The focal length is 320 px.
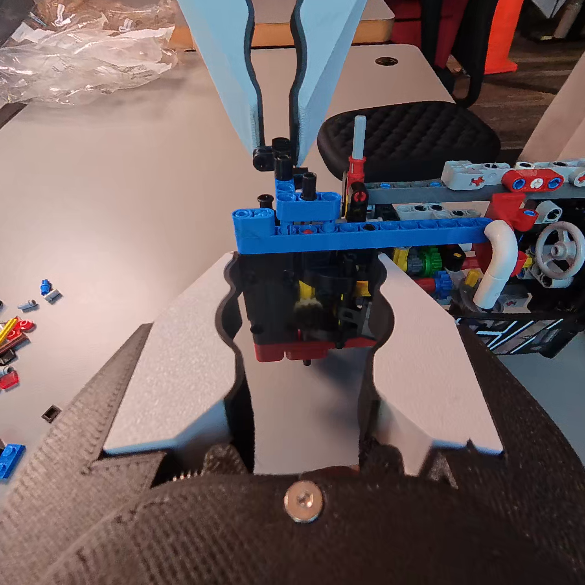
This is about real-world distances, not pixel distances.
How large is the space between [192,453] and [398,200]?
0.13 m

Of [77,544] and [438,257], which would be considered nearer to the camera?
[77,544]

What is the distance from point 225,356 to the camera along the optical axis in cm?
8.2

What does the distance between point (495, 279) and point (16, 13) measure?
711 millimetres

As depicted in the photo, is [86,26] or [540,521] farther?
[86,26]

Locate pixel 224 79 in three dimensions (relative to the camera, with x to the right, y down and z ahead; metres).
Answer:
(-0.024, -0.075, 0.111)

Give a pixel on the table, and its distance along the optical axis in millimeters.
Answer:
(100, 234), 286 millimeters

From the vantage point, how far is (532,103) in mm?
1820

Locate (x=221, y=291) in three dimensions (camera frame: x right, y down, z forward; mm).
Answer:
(-23, -1, 107)

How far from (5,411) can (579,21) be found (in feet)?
12.62

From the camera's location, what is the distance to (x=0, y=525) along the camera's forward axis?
0.177 feet

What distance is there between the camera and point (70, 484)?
0.06 metres

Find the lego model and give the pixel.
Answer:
[398, 246]

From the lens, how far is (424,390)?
72 millimetres

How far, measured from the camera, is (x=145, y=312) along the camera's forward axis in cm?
23.5

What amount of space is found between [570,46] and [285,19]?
3.21 metres

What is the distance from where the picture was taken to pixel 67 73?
0.39 m

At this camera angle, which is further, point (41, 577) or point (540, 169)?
point (540, 169)

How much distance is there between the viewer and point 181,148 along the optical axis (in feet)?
1.20
